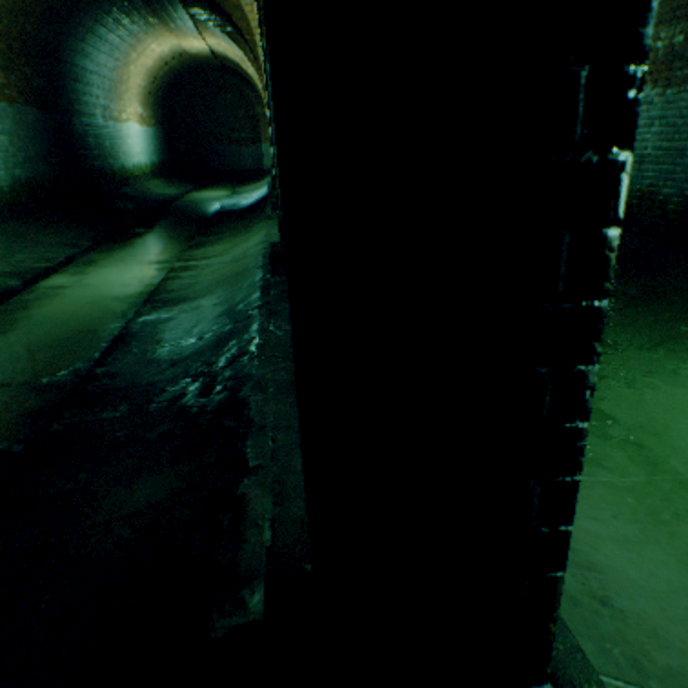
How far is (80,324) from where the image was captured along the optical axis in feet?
19.8

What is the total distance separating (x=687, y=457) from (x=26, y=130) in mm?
12733

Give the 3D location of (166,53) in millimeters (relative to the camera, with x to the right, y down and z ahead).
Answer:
(-6121, -10020, 21861)

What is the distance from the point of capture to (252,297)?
5092 millimetres

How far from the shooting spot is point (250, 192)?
20281mm

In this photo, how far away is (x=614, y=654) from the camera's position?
144cm

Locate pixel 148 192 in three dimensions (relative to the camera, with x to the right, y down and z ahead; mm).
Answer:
(-6204, -4745, 19696)

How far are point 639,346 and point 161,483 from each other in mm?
4137

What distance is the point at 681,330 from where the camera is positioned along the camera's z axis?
16.8ft

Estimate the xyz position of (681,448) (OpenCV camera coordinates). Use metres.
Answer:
(1.96, 0.62, 3.20)

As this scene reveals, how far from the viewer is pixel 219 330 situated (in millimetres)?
4689

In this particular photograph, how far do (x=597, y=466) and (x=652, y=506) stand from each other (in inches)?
14.2

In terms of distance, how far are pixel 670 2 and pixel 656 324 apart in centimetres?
438

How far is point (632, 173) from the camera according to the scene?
8.21m

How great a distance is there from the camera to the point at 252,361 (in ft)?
11.4

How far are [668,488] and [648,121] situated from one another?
6855 millimetres

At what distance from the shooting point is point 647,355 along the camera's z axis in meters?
4.69
